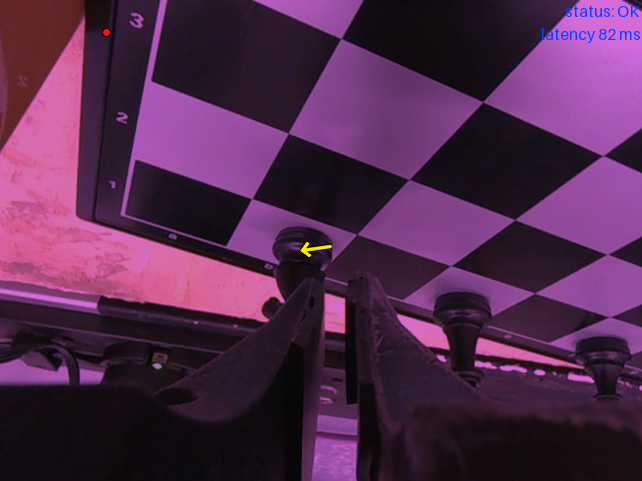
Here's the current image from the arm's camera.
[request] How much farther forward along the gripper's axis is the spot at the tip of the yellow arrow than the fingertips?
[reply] 0.7 inches.
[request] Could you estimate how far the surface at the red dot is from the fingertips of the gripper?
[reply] 3.2 inches.
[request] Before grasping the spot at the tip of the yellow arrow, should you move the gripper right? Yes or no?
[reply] No.
